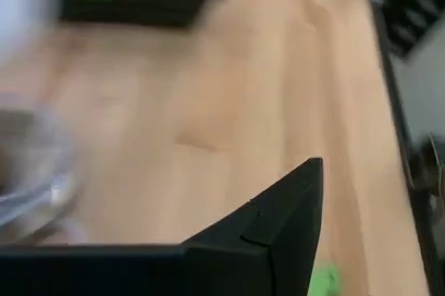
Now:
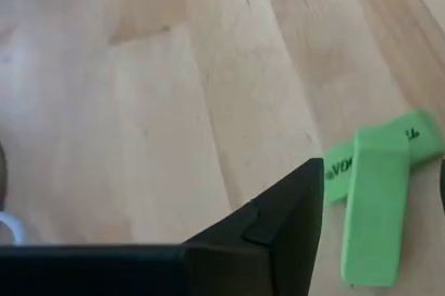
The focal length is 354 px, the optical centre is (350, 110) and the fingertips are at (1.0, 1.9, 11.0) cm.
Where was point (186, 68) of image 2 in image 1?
[218, 179]
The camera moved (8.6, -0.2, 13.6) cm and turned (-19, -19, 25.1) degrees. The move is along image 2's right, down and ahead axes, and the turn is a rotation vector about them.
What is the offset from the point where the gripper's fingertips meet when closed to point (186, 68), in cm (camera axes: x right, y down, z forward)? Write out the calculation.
Match in image 1: (218, 179)
Lens distortion: small
Corrected for the turn = (218, 179) rotated by (19, 19, -25.1) degrees = (353, 84)
Disparity in x = 353 − 186 = 167 px
Pixels from centre = 353 − 350 = 3 px
Depth = (focal length × move right − pixels from centre × move ahead) / disparity = (354 × 8.6 − 3 × 13.6) / 167 = (3044.4 − 40.8) / 167 = 3003.6 / 167 = 18.0 cm
Right of the camera = (x − centre x) × depth / focal length = (186 − 350) × 18.0 / 354 = -8.3 cm
Down from the camera = (y − centre y) × depth / focal length = (68 − 110) × 18.0 / 354 = -2.1 cm
From the fingertips = (right, down, depth) − fingertips = (-8.3, -2.1, 18.0) − (1.0, 1.9, 11.0) = (-9.3, -4.0, 7.0) cm
Is that point where the fingertips would close? no
